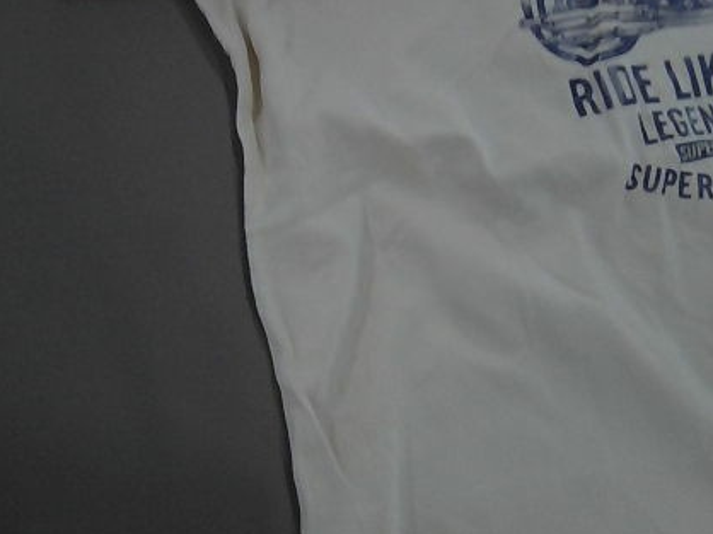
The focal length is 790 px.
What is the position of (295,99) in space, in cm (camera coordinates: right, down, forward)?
(-2.2, -6.0, 28.5)

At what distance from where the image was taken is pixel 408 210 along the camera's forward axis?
27.7 centimetres

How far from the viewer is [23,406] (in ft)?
0.824

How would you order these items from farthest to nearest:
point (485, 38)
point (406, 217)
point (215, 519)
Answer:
point (485, 38) > point (406, 217) > point (215, 519)

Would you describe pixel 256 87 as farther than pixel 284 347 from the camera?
Yes

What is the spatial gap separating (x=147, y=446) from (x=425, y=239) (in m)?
0.115

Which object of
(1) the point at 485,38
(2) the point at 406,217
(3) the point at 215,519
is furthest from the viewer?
(1) the point at 485,38

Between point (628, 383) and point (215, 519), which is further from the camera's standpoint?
point (628, 383)

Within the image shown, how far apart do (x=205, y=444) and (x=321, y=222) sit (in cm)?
8.4

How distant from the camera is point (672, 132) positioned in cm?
29.2

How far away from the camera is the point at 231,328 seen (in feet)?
0.870

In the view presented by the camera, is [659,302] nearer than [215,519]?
No

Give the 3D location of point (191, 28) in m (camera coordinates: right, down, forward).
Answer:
(-0.059, -0.086, 0.286)

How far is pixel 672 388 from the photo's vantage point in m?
0.278

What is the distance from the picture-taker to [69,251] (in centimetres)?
26.4

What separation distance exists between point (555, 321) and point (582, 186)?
49mm

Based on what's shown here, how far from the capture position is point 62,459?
0.249 metres

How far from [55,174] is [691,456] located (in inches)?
9.40

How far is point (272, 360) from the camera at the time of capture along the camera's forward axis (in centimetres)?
26.5

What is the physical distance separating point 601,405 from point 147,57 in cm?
20.0

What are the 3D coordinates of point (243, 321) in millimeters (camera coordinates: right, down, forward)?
(-38, 18, 266)

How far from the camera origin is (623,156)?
0.286 metres

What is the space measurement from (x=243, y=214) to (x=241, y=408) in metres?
0.066
